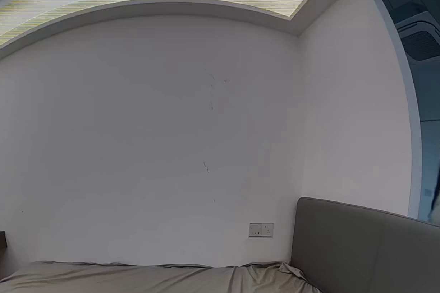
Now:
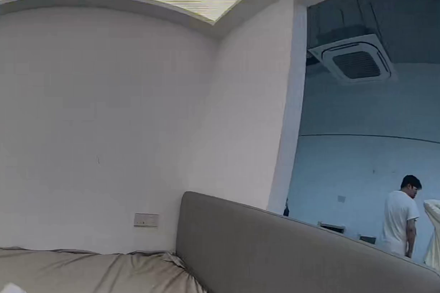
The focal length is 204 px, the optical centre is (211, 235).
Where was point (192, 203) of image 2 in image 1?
[311, 210]
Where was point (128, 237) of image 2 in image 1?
[241, 248]
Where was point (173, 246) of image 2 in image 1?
[289, 255]
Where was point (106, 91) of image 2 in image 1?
[202, 96]
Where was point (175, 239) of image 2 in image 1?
[291, 248]
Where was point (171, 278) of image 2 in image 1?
[297, 292]
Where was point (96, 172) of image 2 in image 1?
[205, 182]
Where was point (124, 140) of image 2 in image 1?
[232, 147]
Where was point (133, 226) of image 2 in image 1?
[248, 237]
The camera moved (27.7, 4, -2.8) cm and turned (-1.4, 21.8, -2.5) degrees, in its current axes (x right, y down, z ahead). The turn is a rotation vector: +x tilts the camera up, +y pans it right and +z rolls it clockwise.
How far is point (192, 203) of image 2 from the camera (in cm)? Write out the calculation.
Match in image 1: (311, 210)
Lens distortion: too large to triangulate
Depth by eye ~ 131.1 cm
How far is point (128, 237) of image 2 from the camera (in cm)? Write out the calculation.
Match in image 1: (241, 248)
Lens distortion: too large to triangulate
Depth by eye ~ 139.2 cm
